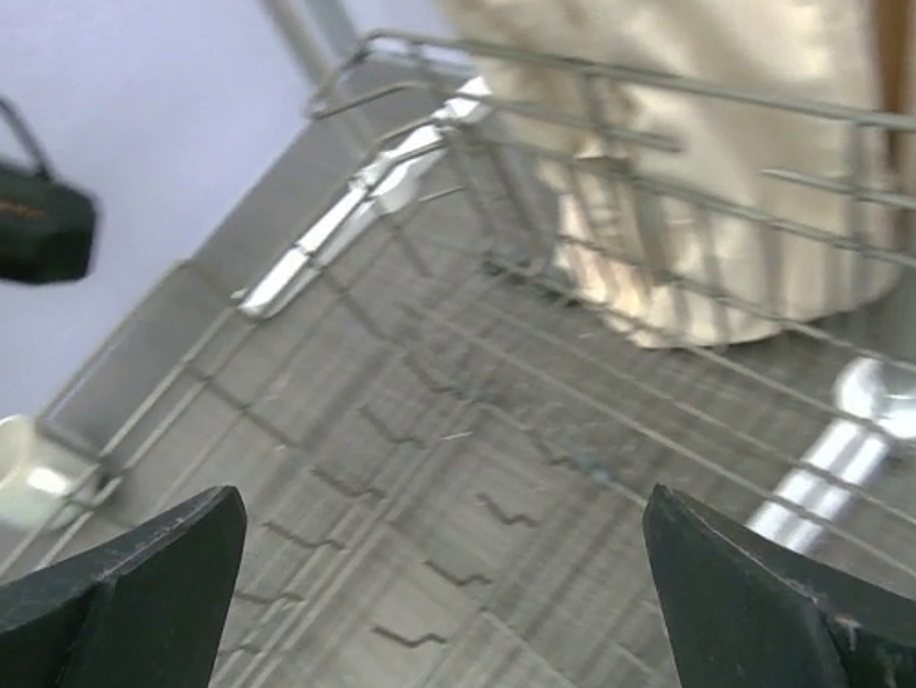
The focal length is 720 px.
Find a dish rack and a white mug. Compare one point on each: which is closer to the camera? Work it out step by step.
Dish rack: pixel (445, 668), depth ≈ 45.9 cm
White mug: pixel (21, 476), depth ≈ 59.3 cm
Comparison: 45.9 < 59.3
Answer: dish rack
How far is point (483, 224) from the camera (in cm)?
62.7
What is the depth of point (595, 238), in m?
0.465
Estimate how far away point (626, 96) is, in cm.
30.8
